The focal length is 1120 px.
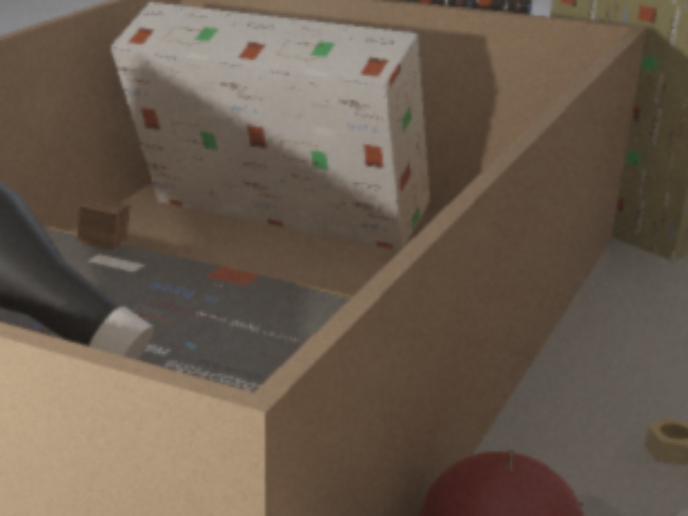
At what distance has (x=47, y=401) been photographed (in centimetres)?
39.3

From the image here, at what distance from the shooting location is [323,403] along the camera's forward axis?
40.0 cm

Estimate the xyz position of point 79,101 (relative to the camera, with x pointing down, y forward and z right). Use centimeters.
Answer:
(-12.4, 88.3, -20.9)

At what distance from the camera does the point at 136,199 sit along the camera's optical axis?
972mm

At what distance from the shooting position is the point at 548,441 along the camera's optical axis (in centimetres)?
65.5

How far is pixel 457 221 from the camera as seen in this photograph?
1.670ft

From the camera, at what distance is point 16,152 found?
2.700 ft

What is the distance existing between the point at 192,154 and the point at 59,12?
33.07 inches

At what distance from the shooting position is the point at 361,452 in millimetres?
452

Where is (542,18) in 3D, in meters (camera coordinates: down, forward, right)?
(-0.178, 0.877, 0.147)

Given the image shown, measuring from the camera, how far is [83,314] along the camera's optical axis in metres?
0.522

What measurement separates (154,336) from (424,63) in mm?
406

